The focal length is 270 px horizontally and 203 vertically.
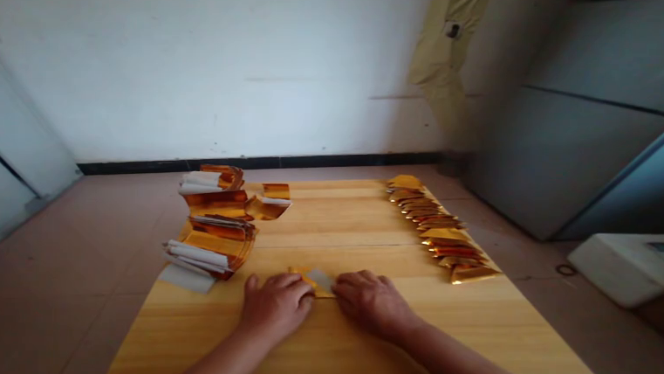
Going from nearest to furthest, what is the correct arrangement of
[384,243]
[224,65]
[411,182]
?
[384,243]
[411,182]
[224,65]

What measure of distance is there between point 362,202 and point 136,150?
5.144 ft

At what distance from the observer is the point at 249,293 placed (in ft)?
1.304

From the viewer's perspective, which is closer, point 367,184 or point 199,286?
point 199,286

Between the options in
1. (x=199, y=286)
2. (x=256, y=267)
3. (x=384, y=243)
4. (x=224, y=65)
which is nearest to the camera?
(x=199, y=286)

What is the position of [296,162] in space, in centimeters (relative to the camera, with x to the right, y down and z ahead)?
(-26.5, -24.4, 199.0)

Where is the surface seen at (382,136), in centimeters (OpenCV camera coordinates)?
(31.8, -43.8, 187.1)

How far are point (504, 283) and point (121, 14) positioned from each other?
5.724 feet

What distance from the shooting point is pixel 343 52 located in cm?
134.1

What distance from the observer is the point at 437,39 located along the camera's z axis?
1368 millimetres

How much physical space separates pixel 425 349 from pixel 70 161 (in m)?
2.131

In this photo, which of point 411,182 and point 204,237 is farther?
point 411,182

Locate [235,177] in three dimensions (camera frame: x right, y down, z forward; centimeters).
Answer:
(-24.7, -3.1, 67.5)

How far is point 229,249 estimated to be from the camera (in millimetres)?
496

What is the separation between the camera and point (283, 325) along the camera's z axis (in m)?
0.342

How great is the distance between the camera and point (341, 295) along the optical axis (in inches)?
16.47

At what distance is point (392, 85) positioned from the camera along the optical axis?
1.551 meters

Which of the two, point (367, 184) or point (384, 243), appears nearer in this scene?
point (384, 243)

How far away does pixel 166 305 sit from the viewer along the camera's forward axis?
1.311 feet

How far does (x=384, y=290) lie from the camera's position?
405 millimetres

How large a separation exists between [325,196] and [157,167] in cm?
148.6

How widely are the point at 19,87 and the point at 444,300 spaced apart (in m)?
2.029

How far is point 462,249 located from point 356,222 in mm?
207
